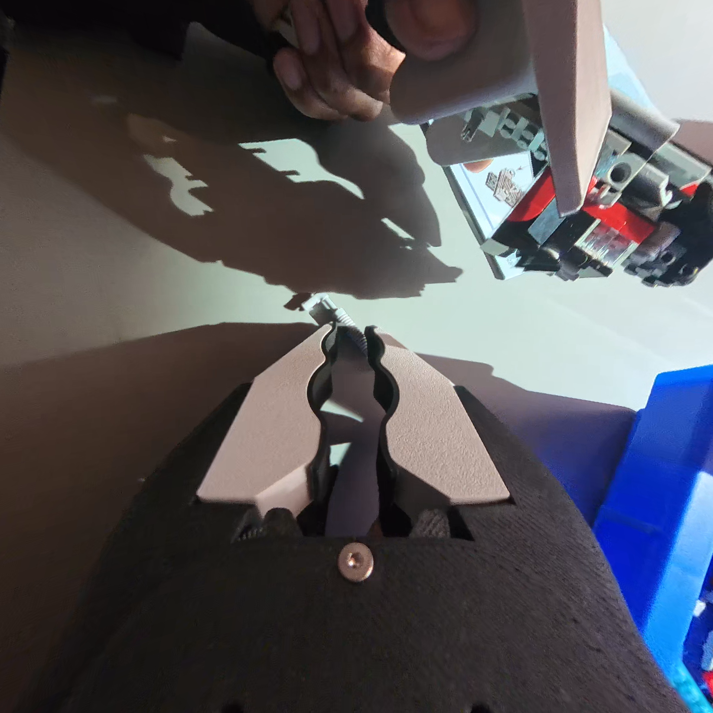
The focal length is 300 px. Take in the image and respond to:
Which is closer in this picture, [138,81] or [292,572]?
[292,572]

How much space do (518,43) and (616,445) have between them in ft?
0.557

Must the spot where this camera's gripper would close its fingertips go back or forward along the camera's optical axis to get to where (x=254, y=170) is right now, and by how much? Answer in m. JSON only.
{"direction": "forward", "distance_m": 0.020}

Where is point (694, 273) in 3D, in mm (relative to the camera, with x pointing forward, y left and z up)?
(103, -117, 29)

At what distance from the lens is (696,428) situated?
0.104 metres

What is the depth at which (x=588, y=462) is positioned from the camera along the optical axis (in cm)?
14.8

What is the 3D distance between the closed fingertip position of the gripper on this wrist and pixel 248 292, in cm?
6.1

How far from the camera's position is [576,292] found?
0.528ft

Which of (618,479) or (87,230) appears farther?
(87,230)

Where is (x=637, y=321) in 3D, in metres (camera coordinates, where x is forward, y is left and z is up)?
(0.158, -0.149, 0.018)

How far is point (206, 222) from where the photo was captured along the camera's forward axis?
0.552 ft

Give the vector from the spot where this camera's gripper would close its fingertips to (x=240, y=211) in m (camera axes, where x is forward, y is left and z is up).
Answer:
(0.016, 0.064, 0.067)

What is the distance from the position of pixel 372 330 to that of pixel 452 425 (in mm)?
62

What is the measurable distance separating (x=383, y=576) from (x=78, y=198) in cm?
24.0

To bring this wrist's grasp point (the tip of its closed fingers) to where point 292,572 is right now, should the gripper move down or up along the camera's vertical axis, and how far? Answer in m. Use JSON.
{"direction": "down", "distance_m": 0.050}

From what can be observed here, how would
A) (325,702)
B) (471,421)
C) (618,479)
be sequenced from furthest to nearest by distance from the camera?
(618,479) → (471,421) → (325,702)

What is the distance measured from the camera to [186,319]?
16.0 cm

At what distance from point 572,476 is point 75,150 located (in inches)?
12.85

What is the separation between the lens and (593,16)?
7.5 cm

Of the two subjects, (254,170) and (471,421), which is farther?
(254,170)

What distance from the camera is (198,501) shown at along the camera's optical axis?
2.47 inches

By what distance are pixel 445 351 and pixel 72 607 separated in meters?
0.217

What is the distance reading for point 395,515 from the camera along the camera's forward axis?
0.145 meters

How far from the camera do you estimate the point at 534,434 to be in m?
0.150

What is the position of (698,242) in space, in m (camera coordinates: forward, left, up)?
(0.100, -0.114, 0.038)

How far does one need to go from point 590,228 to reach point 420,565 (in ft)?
0.385

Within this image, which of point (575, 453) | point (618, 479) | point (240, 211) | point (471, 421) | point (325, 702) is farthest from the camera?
point (240, 211)
